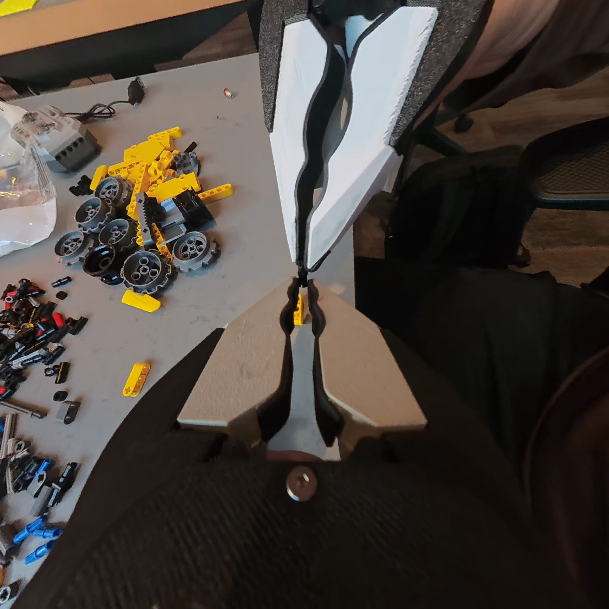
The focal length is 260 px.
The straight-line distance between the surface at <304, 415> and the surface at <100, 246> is 22.4cm.
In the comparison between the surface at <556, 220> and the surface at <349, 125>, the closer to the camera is the surface at <349, 125>.
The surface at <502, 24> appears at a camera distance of 11.5cm.
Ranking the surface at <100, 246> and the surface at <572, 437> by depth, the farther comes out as the surface at <100, 246>.
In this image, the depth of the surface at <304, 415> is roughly 16.0cm.
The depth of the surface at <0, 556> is 15.0cm.
